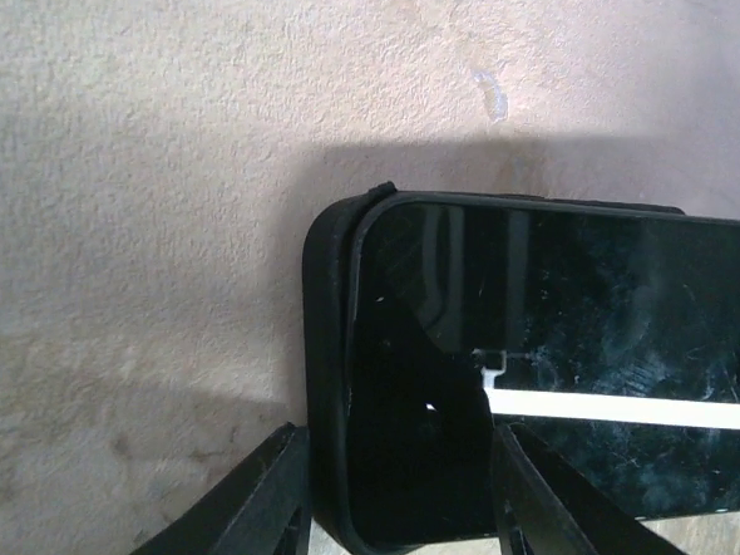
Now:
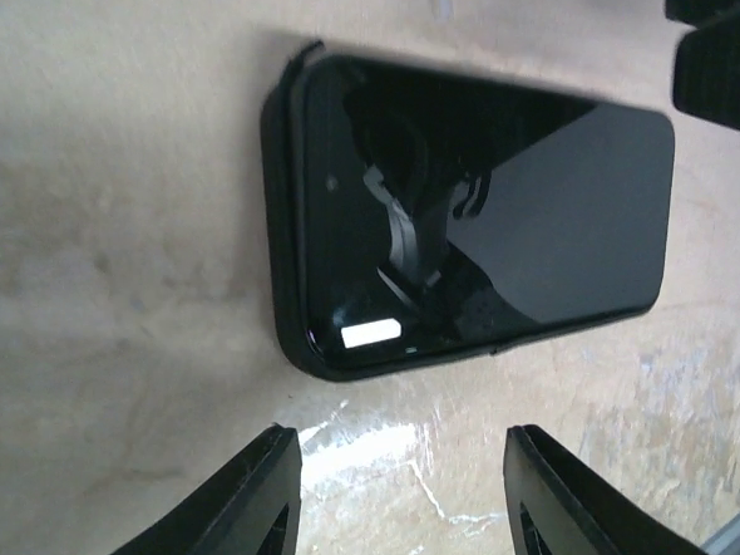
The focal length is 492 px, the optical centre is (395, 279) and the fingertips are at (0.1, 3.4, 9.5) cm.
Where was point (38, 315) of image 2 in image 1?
[38, 523]
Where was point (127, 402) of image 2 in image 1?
out of view
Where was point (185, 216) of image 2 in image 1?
[219, 372]
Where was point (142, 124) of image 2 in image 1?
[172, 267]
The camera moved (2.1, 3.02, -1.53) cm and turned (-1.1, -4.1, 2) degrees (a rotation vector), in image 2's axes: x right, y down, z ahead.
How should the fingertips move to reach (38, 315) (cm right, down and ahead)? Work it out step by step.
Same point in image 1: (38, 523)
Lens distortion: small
Without the rotation = (38, 523) rotated by (1.1, 4.1, -2) degrees = (100, 511)
Parallax in y = 511 - 315 = 196 px
Pixels from centre = 511 - 279 = 232 px
Depth = (focal length * move down - pixels from centre * move ahead) / parallax = (492 * 3.02 - 232 * (-1.53)) / 196 = (1485.84 - (-354.96)) / 196 = 1840.8 / 196 = 9.4 cm
Right of the camera = (x - centre x) * depth / focal length = (38 - 395) * 9.4 / 492 = -6.8 cm
Down from the camera = (y - centre y) * depth / focal length = (315 - 279) * 9.4 / 492 = 0.7 cm
From the fingertips = (right, down, depth) - fingertips = (-6.8, 0.7, 9.4) - (0.1, 3.4, 9.5) = (-6.9, -2.7, -0.1) cm
Between the fingers? no
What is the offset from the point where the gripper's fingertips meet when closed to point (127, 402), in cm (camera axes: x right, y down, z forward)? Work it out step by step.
Same point in image 1: out of view, so can't triangulate
Estimated depth ≈ 10.1 cm
Right of the camera = (x - centre x) * depth / focal length = (127 - 395) * 10.1 / 492 = -5.5 cm
Down from the camera = (y - centre y) * depth / focal length = (402 - 279) * 10.1 / 492 = 2.5 cm
From the fingertips = (right, down, depth) - fingertips = (-5.5, 2.5, 10.1) - (0.1, 3.4, 9.5) = (-5.6, -0.9, 0.6) cm
Between the fingers? no
